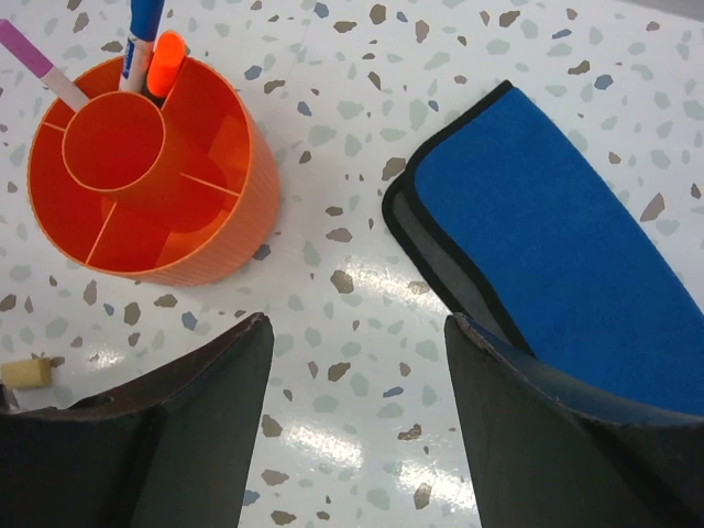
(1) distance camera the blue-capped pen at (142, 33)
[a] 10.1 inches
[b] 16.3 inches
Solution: [a] 10.1 inches
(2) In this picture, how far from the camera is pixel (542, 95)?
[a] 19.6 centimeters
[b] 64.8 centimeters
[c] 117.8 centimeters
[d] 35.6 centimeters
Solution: [d] 35.6 centimeters
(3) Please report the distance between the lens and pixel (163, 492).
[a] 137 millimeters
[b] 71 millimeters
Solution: [b] 71 millimeters
